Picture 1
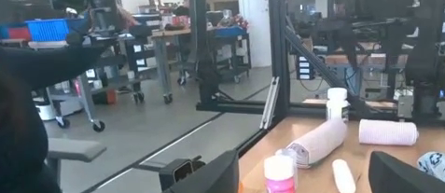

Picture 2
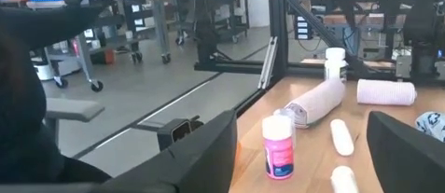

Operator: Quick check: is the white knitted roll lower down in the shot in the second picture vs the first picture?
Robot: no
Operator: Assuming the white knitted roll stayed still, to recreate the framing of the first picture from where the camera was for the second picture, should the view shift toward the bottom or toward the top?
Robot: toward the top
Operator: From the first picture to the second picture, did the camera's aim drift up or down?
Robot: down
